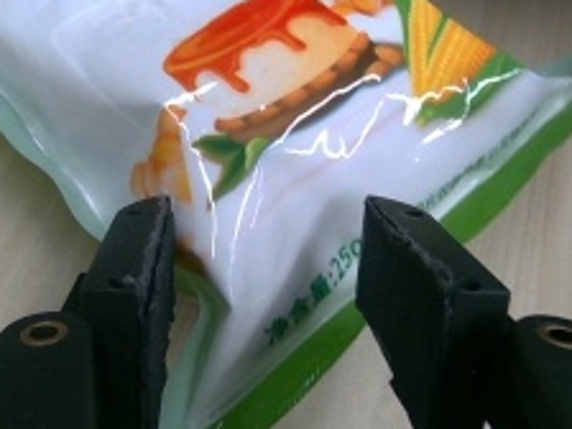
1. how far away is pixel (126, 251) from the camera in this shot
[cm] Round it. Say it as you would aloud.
Eight centimetres.
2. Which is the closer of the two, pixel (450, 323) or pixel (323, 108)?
Pixel (450, 323).
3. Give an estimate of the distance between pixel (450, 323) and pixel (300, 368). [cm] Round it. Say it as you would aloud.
Five centimetres.
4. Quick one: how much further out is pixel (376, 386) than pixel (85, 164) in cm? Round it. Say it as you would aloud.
Three centimetres.
